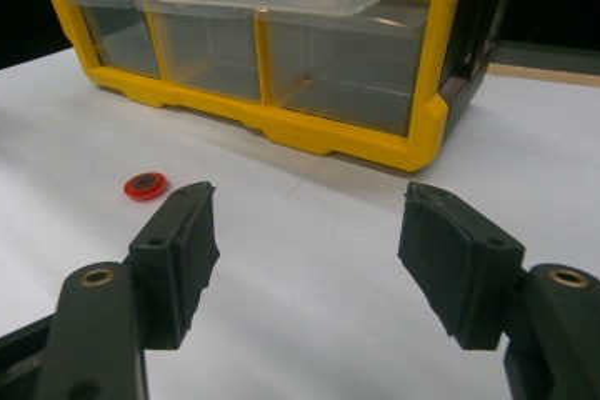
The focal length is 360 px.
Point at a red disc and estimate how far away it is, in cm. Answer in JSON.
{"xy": [144, 187], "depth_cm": 25.1}
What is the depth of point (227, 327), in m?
0.171
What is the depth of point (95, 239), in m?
0.224
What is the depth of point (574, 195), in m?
0.223
